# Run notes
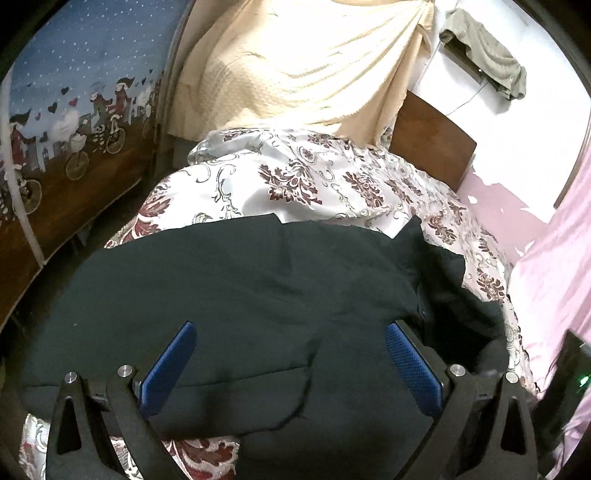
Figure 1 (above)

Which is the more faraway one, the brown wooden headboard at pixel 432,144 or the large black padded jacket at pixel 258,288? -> The brown wooden headboard.
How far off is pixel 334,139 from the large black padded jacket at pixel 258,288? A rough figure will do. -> 873 mm.
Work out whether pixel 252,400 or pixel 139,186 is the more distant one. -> Pixel 139,186.
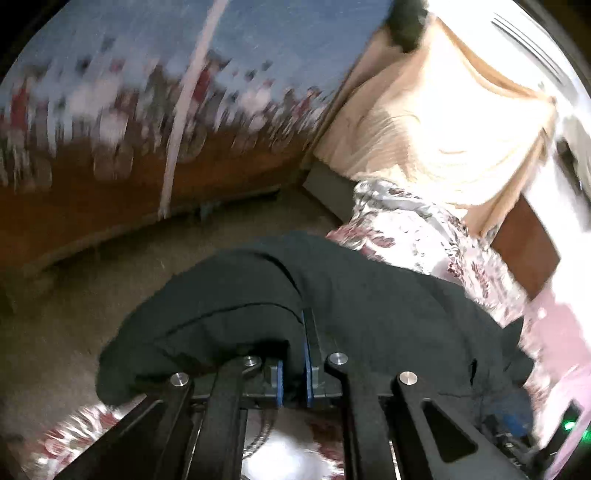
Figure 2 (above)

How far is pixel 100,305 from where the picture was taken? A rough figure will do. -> 478 mm.
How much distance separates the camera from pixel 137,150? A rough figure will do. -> 346 mm.
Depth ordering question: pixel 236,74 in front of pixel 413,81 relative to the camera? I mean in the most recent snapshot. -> Yep.
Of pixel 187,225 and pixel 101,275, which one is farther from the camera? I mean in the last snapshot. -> Pixel 187,225.
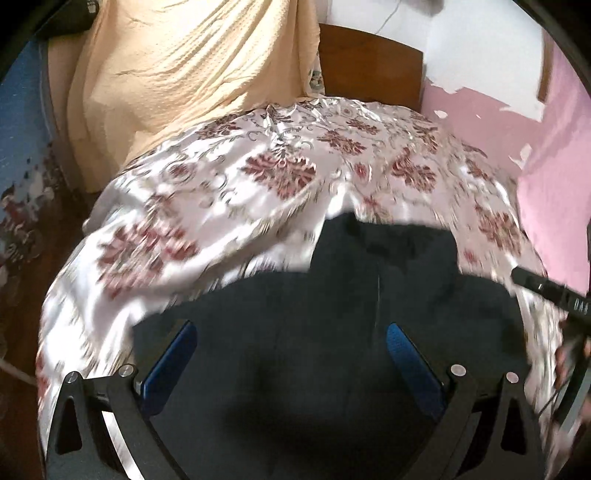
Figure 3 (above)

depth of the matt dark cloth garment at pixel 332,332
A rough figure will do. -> 195 mm.
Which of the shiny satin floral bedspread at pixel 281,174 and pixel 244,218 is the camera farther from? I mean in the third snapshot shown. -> The shiny satin floral bedspread at pixel 281,174.
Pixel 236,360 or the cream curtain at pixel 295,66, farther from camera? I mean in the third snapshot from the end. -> The cream curtain at pixel 295,66.
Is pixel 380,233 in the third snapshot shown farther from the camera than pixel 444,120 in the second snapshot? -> Nope.
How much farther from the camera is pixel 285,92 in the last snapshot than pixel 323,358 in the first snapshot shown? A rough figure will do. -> 707 mm.
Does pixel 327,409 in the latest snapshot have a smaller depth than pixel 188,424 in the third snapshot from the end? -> Nope.
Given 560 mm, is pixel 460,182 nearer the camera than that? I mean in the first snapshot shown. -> Nope.
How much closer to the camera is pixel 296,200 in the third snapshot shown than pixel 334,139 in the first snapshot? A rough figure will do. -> 537 mm.
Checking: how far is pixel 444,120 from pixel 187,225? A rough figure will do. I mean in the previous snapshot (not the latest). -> 1331 mm.
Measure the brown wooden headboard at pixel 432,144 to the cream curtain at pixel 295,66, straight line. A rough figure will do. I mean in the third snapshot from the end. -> 1092 mm.
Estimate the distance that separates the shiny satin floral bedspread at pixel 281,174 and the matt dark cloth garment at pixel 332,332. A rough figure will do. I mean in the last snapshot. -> 319 mm.
